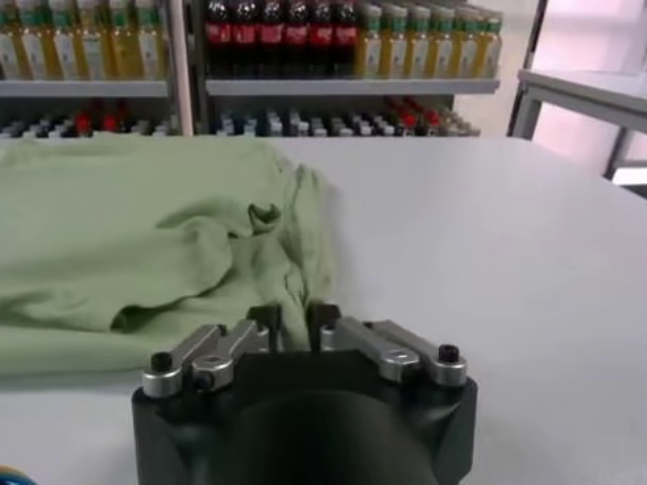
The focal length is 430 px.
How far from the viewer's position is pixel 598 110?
0.908m

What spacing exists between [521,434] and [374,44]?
1.255 meters

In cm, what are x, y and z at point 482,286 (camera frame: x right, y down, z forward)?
(9.4, 2.6, 26.0)

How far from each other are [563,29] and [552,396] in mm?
2231

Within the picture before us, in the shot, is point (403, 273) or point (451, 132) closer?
point (403, 273)

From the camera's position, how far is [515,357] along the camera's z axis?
0.208 m

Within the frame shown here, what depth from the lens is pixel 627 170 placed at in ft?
7.642

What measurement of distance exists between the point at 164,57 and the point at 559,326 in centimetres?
122.7

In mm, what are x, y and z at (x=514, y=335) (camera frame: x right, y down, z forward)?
(97, 47, 223)

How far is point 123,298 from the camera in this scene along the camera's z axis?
0.229 metres

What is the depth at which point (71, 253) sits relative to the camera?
25.3cm

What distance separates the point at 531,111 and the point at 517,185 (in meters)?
0.911

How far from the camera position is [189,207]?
31.2 cm

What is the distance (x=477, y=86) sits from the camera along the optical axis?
1.328 meters

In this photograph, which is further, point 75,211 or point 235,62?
point 235,62

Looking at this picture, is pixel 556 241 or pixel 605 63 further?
pixel 605 63

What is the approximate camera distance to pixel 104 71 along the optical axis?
1.160 m

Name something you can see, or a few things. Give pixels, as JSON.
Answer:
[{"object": "shirt", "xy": [78, 236]}]
